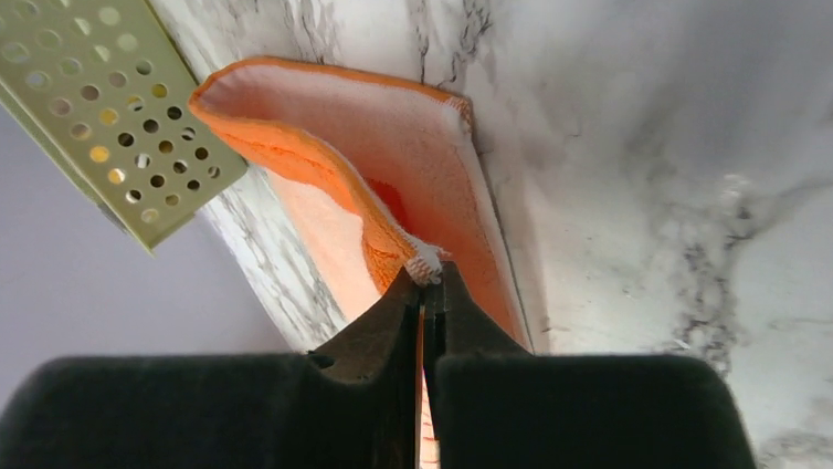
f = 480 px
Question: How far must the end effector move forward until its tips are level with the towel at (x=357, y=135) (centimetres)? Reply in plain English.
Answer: 6.4 centimeters forward.

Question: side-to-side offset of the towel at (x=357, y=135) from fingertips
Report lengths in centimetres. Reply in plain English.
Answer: It's 3.1 centimeters left.

